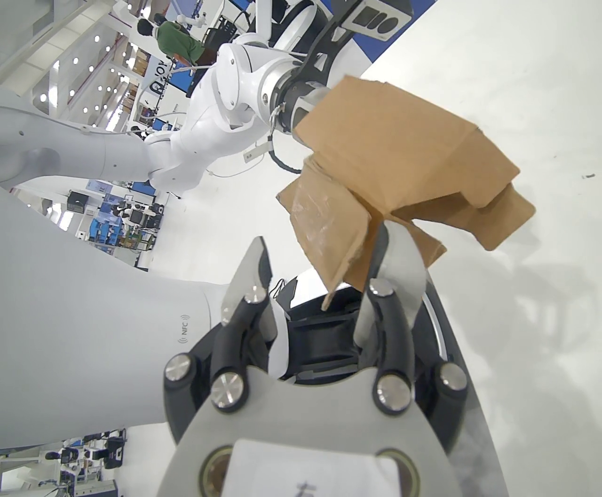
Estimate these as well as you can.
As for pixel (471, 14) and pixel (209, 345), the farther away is pixel (471, 14).
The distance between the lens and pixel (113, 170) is 36.7 centimetres.
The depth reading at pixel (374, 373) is 6.1 centimetres.
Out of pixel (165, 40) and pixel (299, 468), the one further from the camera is pixel (165, 40).
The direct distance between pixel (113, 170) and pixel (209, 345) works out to 45.1 centimetres.
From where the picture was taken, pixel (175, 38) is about 329.5 centimetres away.
